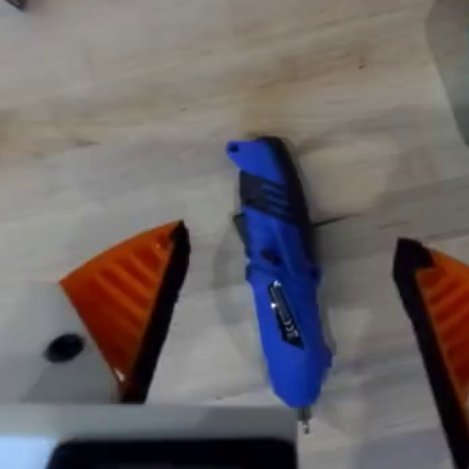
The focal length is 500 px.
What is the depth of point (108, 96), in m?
0.403
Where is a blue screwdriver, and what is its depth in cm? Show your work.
Position in the image: (273, 223)
Endpoints: (255, 139), (312, 405)
Apparent span = sqrt((312 - 255)**2 + (405 - 139)**2) = 272 px
Actual span ~ 19.8 cm
Depth = focal length * actual span / apparent span = 500 * 19.8 / 272 = 36.4 cm
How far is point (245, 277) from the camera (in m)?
0.396
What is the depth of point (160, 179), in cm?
40.0
